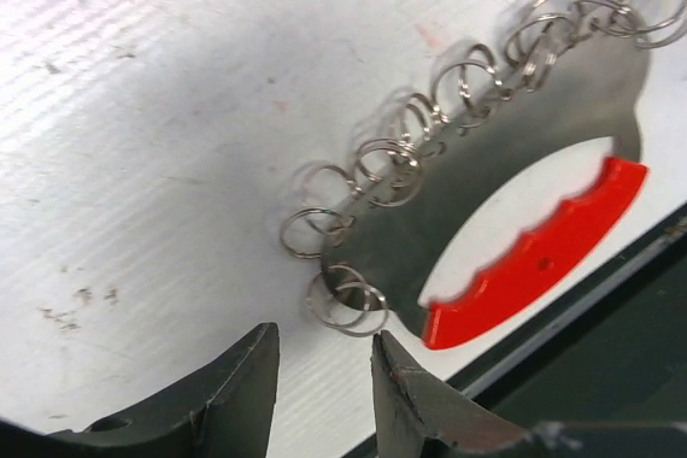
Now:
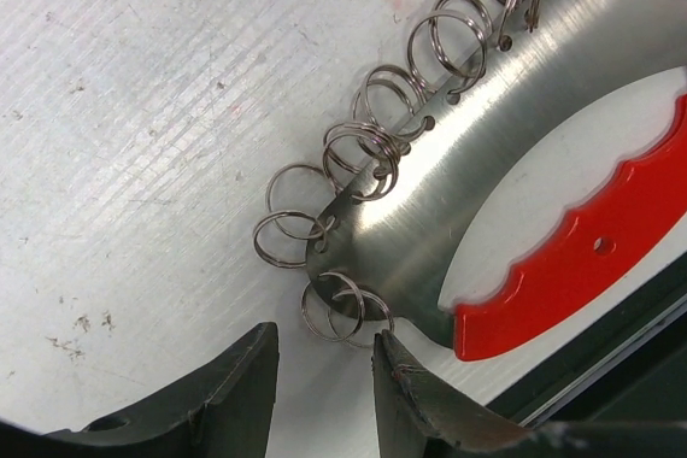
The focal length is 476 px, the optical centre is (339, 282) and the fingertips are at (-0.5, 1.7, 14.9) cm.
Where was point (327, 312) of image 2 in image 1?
[328, 300]
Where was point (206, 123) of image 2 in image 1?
[251, 114]
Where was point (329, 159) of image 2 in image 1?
[356, 165]
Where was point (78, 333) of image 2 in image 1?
[77, 305]
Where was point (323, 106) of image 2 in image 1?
[356, 117]
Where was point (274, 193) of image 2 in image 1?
[305, 189]
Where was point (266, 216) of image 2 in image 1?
[299, 210]
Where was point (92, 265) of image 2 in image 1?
[106, 236]
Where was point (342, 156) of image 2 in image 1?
[365, 164]
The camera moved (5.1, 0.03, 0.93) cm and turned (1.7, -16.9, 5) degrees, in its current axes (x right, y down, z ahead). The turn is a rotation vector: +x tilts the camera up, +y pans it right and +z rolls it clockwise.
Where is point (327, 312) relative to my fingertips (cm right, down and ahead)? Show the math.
Match in image 1: (328, 300)
Lens distortion: small
Corrected for the turn = (328, 300) rotated by (-1.7, 16.9, -5) degrees = (474, 310)
Disparity in x = 474 − 327 = 147 px
Pixels from centre = 474 − 339 = 135 px
Depth = (focal length × move right − pixels from centre × move ahead) ÷ disparity = (476 × 5.1 − 135 × 0.93) ÷ 147 = (2427.6 − 125.55) ÷ 147 = 2302.05 ÷ 147 = 15.7 cm
Right of the camera = (x − centre x) × depth ÷ focal length = (327 − 339) × 15.7 ÷ 476 = -0.4 cm
Down from the camera = (y − centre y) × depth ÷ focal length = (312 − 282) × 15.7 ÷ 476 = 1.0 cm
From the fingertips = (right, down, depth) − fingertips = (-0.4, 1.0, 15.7) − (-0.5, 1.7, 14.9) = (0.1, -0.7, 0.8) cm
Between the fingers? maybe
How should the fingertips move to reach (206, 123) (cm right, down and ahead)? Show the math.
Match in image 1: (251, 114)
Lens distortion: small
Corrected for the turn = (251, 114) rotated by (-1.7, 16.9, -5) degrees = (379, 134)
Disparity in x = 379 − 206 = 173 px
Pixels from centre = 379 − 339 = 40 px
Depth = (focal length × move right − pixels from centre × move ahead) ÷ disparity = (476 × 5.1 − 40 × 0.93) ÷ 173 = (2427.6 − 37.2) ÷ 173 = 2390.4 ÷ 173 = 13.8 cm
Right of the camera = (x − centre x) × depth ÷ focal length = (206 − 339) × 13.8 ÷ 476 = -3.9 cm
Down from the camera = (y − centre y) × depth ÷ focal length = (123 − 282) × 13.8 ÷ 476 = -4.6 cm
From the fingertips = (right, down, depth) − fingertips = (-3.9, -4.6, 13.8) − (-0.5, 1.7, 14.9) = (-3.4, -6.3, -1.1) cm
Between the fingers? no
